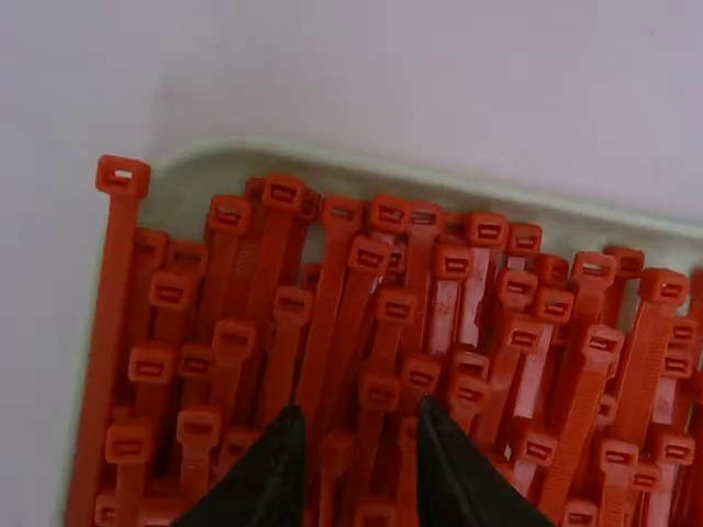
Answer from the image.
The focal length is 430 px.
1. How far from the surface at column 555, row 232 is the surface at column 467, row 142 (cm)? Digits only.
3.4
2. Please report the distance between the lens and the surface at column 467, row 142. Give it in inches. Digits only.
4.6
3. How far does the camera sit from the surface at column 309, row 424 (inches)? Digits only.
4.0
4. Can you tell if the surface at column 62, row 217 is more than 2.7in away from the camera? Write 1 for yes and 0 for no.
1
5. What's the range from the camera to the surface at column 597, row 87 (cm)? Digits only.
12.0
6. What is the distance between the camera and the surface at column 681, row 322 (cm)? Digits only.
11.7
